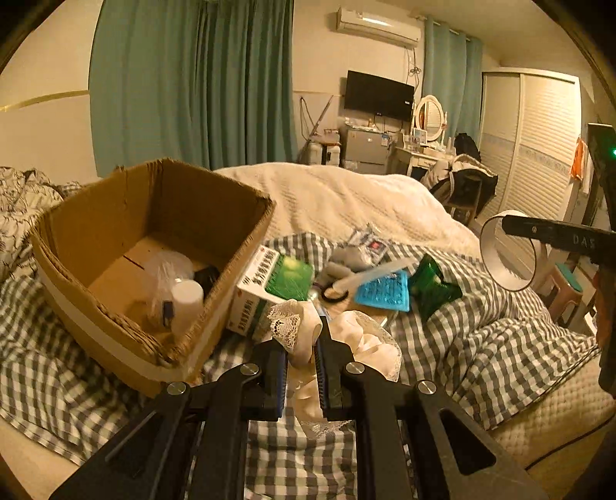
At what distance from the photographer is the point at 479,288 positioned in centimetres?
28.0

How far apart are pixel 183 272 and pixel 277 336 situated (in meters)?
0.20

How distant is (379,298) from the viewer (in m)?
0.28

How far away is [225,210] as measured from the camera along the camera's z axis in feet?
1.15

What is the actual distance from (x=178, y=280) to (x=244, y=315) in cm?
8.3

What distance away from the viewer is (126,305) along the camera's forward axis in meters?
0.26

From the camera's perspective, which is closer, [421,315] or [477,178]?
[421,315]

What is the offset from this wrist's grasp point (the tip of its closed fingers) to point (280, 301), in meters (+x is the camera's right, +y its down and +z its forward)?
(-0.018, 0.004, 0.107)

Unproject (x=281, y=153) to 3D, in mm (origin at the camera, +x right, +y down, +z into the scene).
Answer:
(-176, -1107, 2208)

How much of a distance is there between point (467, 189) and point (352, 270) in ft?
5.72

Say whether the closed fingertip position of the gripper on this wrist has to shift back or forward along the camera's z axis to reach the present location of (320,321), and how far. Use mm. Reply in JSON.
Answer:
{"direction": "back", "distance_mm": 22}

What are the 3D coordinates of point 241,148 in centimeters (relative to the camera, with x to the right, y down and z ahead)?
(-59.4, -119.6, 221.5)

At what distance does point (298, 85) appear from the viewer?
1837 millimetres

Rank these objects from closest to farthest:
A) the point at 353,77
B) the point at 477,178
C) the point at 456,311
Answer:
1. the point at 456,311
2. the point at 477,178
3. the point at 353,77

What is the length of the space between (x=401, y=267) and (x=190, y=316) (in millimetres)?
296

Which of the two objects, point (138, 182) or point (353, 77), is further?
point (353, 77)

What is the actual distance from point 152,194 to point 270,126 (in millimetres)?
2134

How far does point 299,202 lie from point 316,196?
4.9cm

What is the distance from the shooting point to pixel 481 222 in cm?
194.3

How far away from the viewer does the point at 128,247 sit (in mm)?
328

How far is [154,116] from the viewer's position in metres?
1.18

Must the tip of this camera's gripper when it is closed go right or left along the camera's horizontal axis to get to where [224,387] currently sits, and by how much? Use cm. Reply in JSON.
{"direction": "left", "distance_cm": 2.4}

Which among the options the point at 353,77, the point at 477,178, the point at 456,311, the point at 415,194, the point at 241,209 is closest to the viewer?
the point at 456,311

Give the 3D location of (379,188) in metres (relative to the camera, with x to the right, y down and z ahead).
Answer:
(0.232, -0.216, 0.634)

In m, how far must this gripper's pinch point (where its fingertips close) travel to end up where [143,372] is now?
0.12

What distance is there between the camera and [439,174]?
1.45 meters
